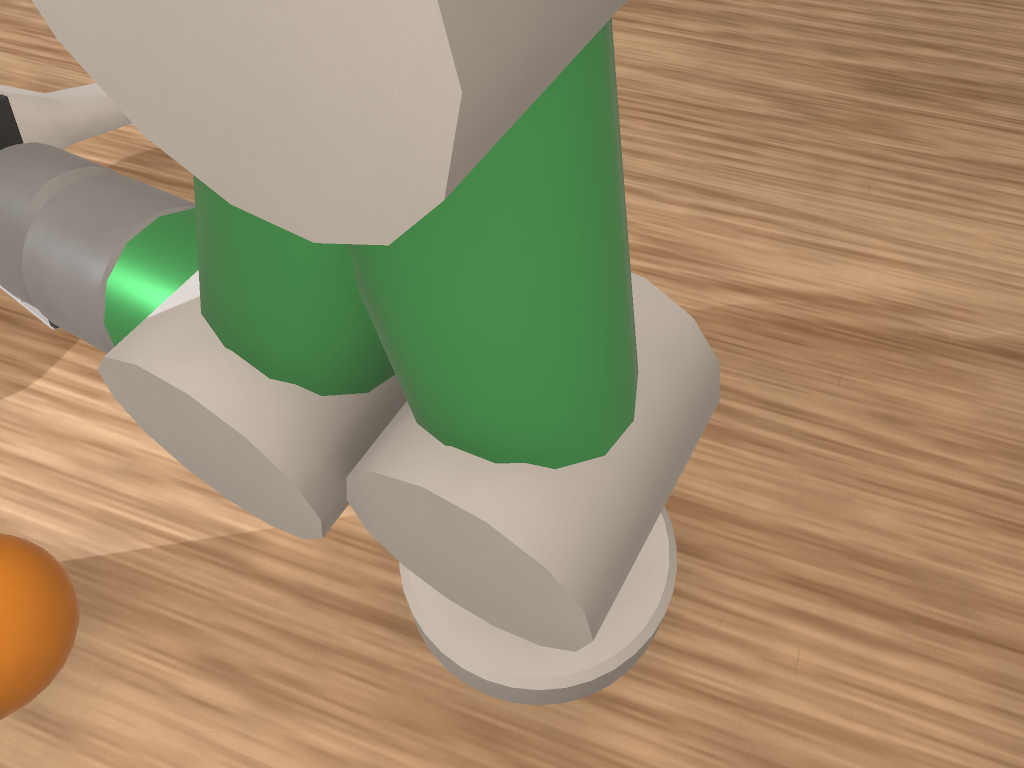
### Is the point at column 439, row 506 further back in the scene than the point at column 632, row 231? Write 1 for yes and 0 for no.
0

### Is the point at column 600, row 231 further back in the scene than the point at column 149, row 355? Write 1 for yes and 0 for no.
0

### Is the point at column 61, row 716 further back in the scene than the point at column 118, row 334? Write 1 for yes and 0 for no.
1

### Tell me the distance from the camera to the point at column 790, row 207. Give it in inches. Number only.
20.6

